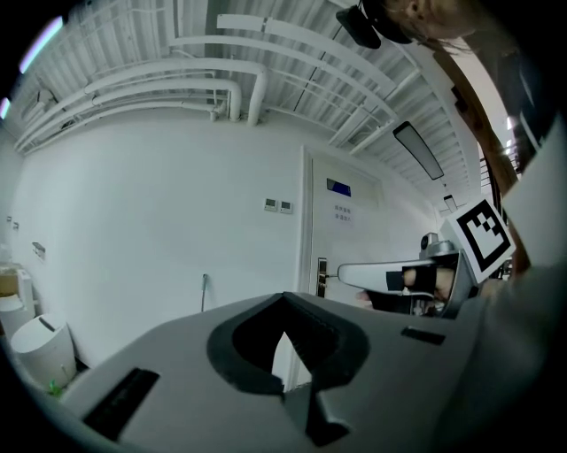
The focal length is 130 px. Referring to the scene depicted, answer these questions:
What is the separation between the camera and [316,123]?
3.817 ft

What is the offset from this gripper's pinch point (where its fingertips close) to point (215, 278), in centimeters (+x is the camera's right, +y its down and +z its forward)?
(-42.9, 27.4, 63.6)

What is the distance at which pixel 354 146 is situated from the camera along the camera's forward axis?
155.1 centimetres

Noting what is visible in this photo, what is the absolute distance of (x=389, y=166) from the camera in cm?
184.4

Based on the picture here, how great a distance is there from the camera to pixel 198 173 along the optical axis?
83.0 cm

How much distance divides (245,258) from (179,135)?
115.1cm

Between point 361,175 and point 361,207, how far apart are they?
1.446ft

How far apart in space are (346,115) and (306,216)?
1211 millimetres

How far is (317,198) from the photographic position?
3.676 ft

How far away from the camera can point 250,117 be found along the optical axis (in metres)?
0.938

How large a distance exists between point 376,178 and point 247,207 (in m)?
1.671

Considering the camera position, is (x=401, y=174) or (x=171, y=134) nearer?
(x=171, y=134)

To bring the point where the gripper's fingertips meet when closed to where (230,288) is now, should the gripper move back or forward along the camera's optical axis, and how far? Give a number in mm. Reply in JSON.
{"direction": "forward", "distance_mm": 653}

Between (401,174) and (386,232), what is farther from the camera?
(401,174)

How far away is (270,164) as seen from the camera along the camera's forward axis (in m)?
1.038

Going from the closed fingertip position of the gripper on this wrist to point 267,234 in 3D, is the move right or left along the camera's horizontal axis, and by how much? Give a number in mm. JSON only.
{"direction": "left", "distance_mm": 117}

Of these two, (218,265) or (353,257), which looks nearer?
(218,265)

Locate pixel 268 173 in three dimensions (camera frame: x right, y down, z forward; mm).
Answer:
(-117, -412, 1013)

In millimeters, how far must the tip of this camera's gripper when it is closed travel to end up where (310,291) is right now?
948

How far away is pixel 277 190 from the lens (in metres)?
1.010

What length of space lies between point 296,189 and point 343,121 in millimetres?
1043

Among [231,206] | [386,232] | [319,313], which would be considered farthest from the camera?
[386,232]

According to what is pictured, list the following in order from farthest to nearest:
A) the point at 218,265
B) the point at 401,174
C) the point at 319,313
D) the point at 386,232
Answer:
the point at 401,174 → the point at 386,232 → the point at 218,265 → the point at 319,313

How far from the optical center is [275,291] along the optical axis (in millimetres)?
853

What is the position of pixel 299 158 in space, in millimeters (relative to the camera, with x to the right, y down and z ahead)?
(149, -619, 1152)

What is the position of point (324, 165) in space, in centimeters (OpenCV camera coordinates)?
(41.1, -61.1, 124.1)

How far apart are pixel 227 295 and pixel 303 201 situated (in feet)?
2.839
